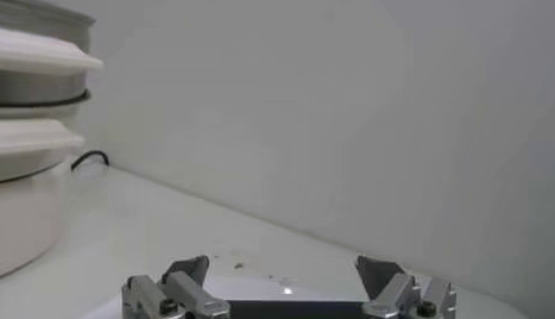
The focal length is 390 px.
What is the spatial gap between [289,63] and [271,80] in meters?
0.03

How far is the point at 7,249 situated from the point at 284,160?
1.137 ft

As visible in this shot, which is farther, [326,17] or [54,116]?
[326,17]

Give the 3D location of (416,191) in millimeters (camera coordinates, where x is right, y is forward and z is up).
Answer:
(180, 507, -41)

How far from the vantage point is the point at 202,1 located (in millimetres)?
562

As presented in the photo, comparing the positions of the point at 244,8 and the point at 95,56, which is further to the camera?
the point at 95,56

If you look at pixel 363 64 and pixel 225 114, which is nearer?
pixel 363 64

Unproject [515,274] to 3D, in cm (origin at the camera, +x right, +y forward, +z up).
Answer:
(29.8, 48.9, -14.4)

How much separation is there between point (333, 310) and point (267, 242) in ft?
1.15

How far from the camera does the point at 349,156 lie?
1.726 feet

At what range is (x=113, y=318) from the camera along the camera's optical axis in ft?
0.92

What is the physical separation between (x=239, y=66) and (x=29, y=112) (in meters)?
0.33

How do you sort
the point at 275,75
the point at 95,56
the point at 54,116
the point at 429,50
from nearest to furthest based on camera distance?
the point at 54,116
the point at 429,50
the point at 275,75
the point at 95,56

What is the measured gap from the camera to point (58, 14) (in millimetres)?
278

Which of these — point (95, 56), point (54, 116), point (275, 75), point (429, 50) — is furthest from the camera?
point (95, 56)

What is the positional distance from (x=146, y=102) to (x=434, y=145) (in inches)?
16.63

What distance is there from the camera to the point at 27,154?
288 millimetres

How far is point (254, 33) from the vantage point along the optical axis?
0.55m

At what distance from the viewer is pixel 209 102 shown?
57.4 centimetres

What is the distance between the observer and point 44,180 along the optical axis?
1.043 ft

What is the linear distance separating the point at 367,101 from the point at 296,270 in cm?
23.2

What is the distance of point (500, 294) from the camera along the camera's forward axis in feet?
1.64

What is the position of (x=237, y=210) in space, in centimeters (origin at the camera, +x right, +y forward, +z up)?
(-6.1, 58.4, -7.6)
